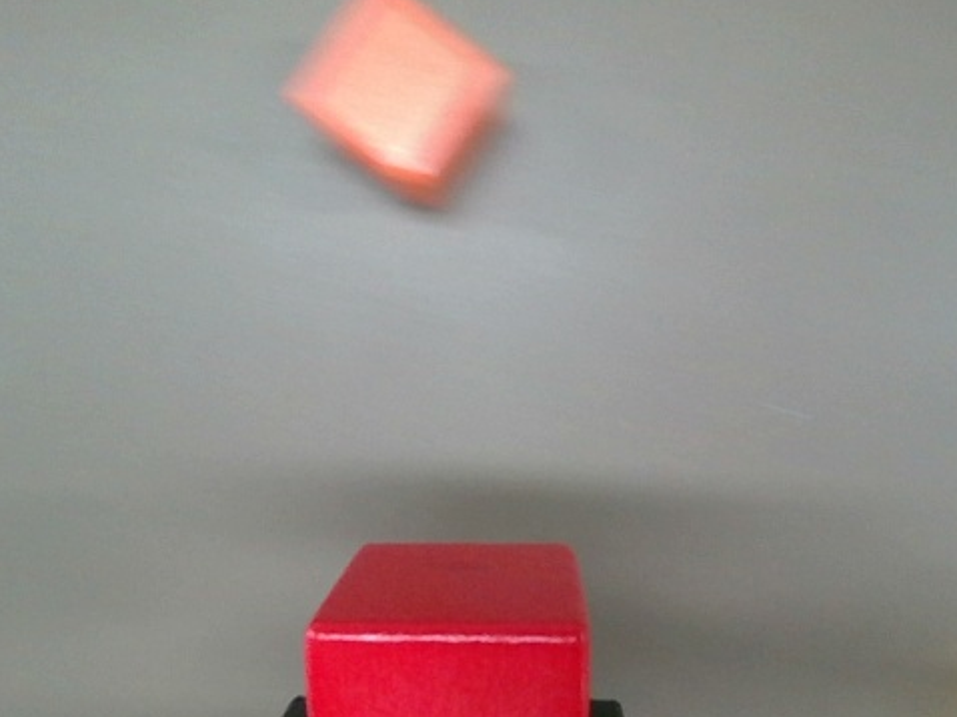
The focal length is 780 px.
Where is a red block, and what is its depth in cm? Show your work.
Location: (445, 649)
Edge pixels: (309, 712), (587, 712)
Apparent span = 587 - 309 = 278 px
True span ≈ 4.8 cm
Distance = focal length * true span / apparent span = 780 * 4.8 / 278 = 13.5 cm
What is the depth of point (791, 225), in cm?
32.2
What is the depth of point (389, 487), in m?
0.333
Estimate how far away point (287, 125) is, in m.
0.311
